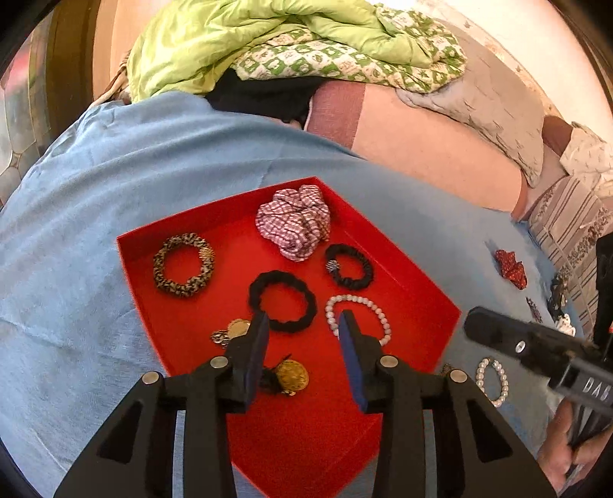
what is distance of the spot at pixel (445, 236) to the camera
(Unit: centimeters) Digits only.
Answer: 35.7
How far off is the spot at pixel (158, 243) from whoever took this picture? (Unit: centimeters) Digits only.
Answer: 18.1
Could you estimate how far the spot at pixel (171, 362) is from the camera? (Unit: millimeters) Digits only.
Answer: 135
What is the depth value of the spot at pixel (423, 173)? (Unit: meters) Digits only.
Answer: 0.515
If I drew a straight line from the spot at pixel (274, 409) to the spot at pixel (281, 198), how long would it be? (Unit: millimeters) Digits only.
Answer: 193
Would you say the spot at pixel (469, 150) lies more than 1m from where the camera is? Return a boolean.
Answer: false
